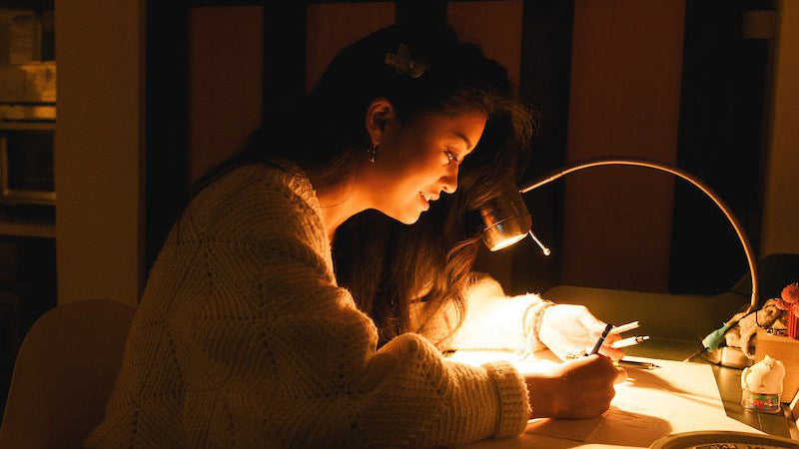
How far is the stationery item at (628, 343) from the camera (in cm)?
135.2
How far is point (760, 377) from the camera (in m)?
1.18
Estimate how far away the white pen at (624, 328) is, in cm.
137.5
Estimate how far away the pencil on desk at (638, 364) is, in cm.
138.8
